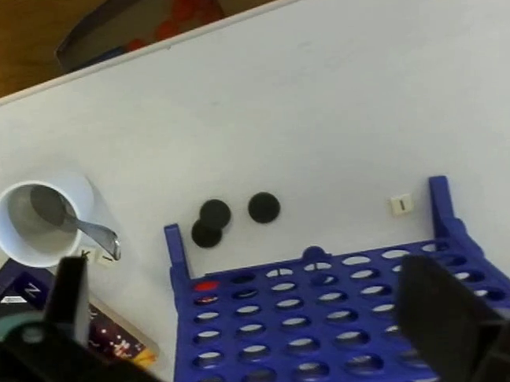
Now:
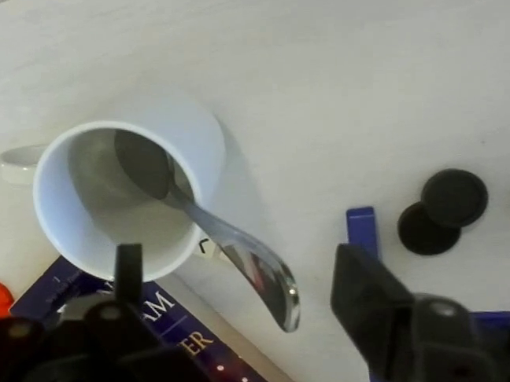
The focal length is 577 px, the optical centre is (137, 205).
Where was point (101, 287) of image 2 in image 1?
[27, 286]
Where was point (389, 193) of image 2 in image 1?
[184, 215]
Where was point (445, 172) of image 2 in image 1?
[209, 201]
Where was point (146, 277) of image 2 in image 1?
[54, 261]
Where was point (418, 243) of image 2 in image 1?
[202, 241]
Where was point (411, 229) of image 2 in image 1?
[197, 234]
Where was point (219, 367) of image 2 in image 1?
[102, 330]
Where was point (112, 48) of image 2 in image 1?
[26, 144]
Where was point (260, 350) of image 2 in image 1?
[127, 320]
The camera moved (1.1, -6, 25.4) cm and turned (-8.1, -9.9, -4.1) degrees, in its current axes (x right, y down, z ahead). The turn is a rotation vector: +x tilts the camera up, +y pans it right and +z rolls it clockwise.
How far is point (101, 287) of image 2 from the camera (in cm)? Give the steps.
Same point in image 1: (27, 286)
Lens distortion: small
Corrected for the turn = (27, 286) rotated by (8.1, 9.9, 4.1) degrees = (126, 199)
Parallax in y = 199 - 287 = -88 px
Pixels from centre = 199 - 205 = -6 px
Depth = (focal length × move down - pixels from centre × move ahead) / parallax = (577 × (-6) - (-6) × 25.4) / (-88) = (-3462 - (-152.4)) / (-88) = -3309.6 / (-88) = 37.6 cm
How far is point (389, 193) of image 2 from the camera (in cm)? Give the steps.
Same point in image 1: (184, 215)
Lens distortion: small
Corrected for the turn = (184, 215) rotated by (8.1, 9.9, 4.1) degrees = (290, 139)
Parallax in x = 290 - 389 = -99 px
Pixels from centre = 290 - 137 = 153 px
Depth = (focal length × move right - pixels from centre × move ahead) / parallax = (577 × 1.1 - 153 × 25.4) / (-99) = (634.7 - 3886.2) / (-99) = -3251.5 / (-99) = 32.8 cm
